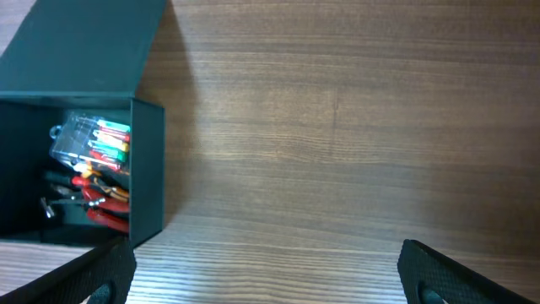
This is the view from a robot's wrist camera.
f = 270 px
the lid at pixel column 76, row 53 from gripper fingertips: 38.5 cm
